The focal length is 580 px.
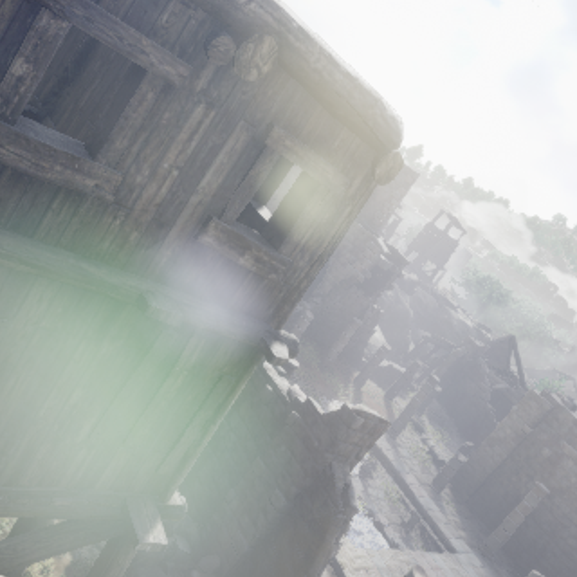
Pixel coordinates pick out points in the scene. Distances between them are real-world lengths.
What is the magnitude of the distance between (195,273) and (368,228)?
3101 cm

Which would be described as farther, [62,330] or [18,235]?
[62,330]

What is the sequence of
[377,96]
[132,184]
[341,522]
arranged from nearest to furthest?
[132,184]
[377,96]
[341,522]

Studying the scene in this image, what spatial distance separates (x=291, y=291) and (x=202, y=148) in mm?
2325

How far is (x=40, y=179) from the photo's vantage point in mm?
4654

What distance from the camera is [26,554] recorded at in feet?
23.1

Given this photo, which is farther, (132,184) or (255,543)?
(255,543)

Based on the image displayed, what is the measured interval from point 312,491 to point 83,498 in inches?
276

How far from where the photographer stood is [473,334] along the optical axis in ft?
220

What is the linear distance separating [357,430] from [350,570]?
24.7 feet

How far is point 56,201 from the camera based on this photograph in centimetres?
490

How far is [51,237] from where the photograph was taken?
5.05 metres

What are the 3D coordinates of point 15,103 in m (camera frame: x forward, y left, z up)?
(4.27, 2.13, 1.45)

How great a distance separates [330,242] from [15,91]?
386 centimetres

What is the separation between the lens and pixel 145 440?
714cm

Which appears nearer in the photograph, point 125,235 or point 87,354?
point 125,235

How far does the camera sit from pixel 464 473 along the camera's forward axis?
31.0 metres

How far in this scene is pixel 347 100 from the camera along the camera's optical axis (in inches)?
230

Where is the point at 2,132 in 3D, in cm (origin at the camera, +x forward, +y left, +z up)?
(430, 223, 123)

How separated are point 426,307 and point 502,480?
36701 millimetres

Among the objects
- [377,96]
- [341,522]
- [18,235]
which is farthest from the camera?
[341,522]

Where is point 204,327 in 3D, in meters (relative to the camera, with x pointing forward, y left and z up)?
(6.47, 0.95, -0.40)

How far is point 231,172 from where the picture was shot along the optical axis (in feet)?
18.6
